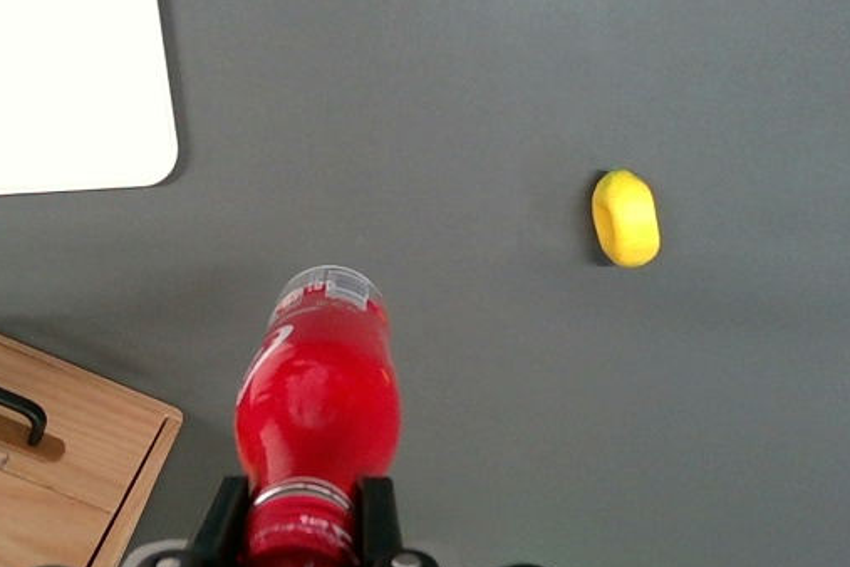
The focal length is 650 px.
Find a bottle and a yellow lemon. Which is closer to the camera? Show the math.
Bottle: at (319, 396), depth ~ 17.1 cm
Yellow lemon: at (624, 208), depth ~ 52.2 cm
Depths: 17.1 < 52.2
Closer: bottle
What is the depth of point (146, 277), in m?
0.592
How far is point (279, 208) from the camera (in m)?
0.570
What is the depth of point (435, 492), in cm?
67.4
